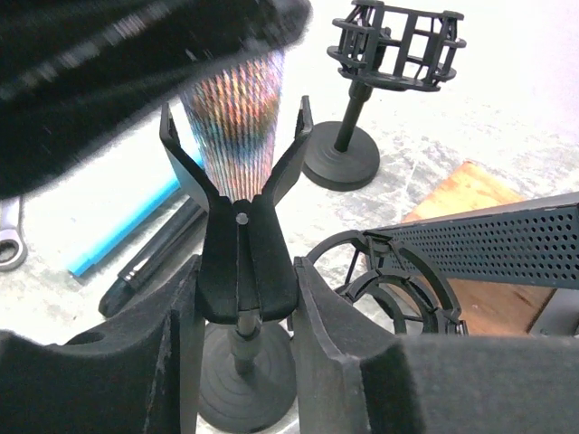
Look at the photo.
Q1. Which is the closer of the two, the point at column 190, row 176 or the point at column 336, row 142? Tell me briefly.
A1. The closer one is the point at column 190, row 176.

Q2. Distance between the point at column 19, row 179 and the point at column 336, row 142 please
Tell me briefly.
A2. approx 46.0cm

Q3. Which is nearer in depth, the point at column 19, row 179 or the point at column 398, row 310? Tell me briefly.
A3. The point at column 19, row 179.

